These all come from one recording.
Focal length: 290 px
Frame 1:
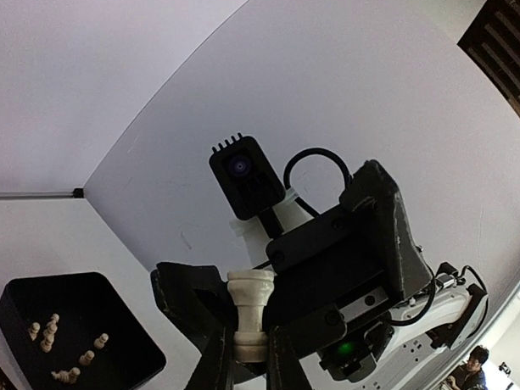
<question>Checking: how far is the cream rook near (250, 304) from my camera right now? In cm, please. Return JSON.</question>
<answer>{"value_cm": 9.2}</answer>
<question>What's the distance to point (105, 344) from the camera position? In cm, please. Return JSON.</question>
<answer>{"value_cm": 35.1}</answer>
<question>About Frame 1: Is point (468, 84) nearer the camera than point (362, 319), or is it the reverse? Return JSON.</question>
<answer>{"value": "point (362, 319)"}</answer>
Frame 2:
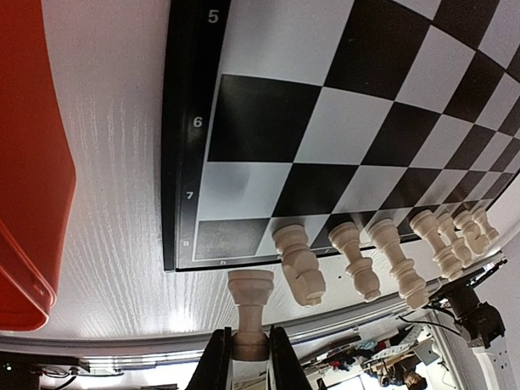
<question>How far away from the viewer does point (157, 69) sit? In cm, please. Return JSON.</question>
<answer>{"value_cm": 8.0}</answer>
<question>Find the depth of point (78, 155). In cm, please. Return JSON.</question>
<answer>{"value_cm": 9.4}</answer>
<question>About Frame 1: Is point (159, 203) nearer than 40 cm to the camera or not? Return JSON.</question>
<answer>{"value": false}</answer>
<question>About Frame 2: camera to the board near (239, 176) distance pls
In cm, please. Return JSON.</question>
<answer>{"value_cm": 10.4}</answer>
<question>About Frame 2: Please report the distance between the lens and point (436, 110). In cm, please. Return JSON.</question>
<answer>{"value_cm": 10.3}</answer>
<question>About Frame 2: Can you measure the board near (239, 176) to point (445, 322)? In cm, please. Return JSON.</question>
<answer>{"value_cm": 89.1}</answer>
